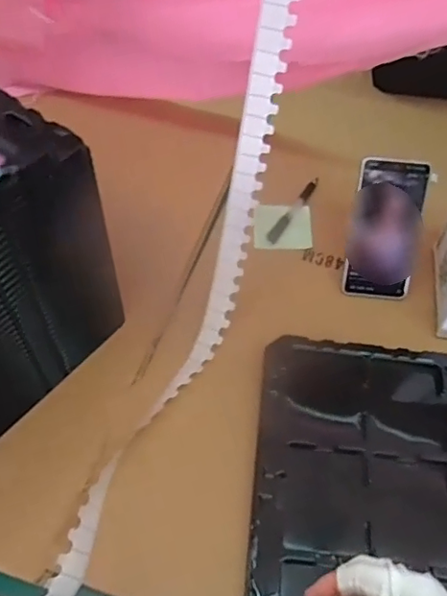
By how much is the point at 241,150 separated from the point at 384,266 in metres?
0.239

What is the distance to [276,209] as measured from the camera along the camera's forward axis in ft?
2.467

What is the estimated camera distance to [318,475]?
558 millimetres

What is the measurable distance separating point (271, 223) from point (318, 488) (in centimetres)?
34.4

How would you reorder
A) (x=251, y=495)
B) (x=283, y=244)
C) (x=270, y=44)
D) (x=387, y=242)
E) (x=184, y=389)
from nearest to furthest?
(x=270, y=44) < (x=251, y=495) < (x=184, y=389) < (x=387, y=242) < (x=283, y=244)

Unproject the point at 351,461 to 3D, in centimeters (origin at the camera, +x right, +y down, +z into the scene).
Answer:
(12.6, 16.1, 56.3)

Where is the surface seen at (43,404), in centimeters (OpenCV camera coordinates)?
(-18.6, 11.0, 59.2)

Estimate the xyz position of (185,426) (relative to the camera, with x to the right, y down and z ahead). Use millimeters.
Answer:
(-38, 130, 580)

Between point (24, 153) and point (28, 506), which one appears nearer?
point (24, 153)

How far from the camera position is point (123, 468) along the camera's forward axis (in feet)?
1.849

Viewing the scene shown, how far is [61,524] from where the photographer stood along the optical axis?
54.3 cm

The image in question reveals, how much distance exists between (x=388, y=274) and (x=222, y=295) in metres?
0.204

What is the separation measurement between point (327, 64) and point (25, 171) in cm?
45.9

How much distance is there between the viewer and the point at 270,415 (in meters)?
0.593

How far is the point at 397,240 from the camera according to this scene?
663mm

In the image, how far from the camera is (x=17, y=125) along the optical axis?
45.4 cm

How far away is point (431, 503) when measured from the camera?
533mm

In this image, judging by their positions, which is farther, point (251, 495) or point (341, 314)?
point (341, 314)

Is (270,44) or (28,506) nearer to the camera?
(270,44)

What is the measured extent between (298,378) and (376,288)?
6.50 inches

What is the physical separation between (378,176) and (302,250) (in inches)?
5.56

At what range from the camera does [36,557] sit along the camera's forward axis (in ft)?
1.729

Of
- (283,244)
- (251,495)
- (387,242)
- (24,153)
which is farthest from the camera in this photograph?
(283,244)
